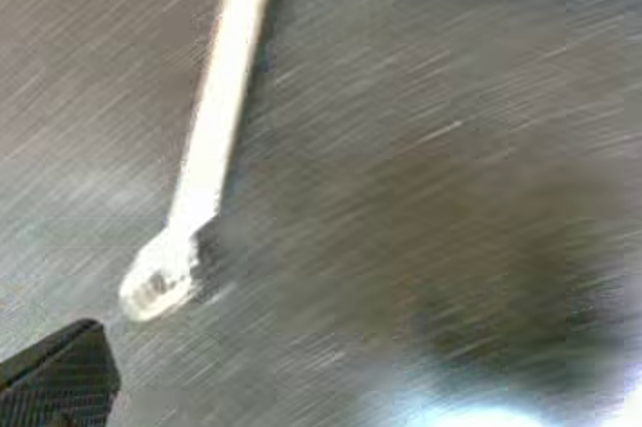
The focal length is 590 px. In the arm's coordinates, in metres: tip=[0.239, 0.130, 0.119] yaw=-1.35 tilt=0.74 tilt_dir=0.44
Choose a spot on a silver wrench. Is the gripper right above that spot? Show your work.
Silver wrench: at (216, 84)
Going straight down, the gripper lands at: (464, 324)
Offset right in the image ≈ -0.105 m
Offset up in the image ≈ 0.094 m
Image right, in the arm's axes = (cos(yaw), sin(yaw)) = (cos(-1.35), sin(-1.35)) = (0.219, -0.976)
Image up, in the arm's axes = (-sin(yaw), cos(yaw)) = (0.976, 0.219)
Move = offset right · image right + offset up · image up = -0.105 · (0.219, -0.976) + 0.094 · (0.976, 0.219) = (0.069, 0.123) m
New position = tip + move = (0.239, 0.130) + (0.069, 0.123) = (0.308, 0.253) m
Length of the move = √(0.069² + 0.123²) = 0.141 m
Lined up (within 0.02 m)? 0.141 ≥ 0.02, so no
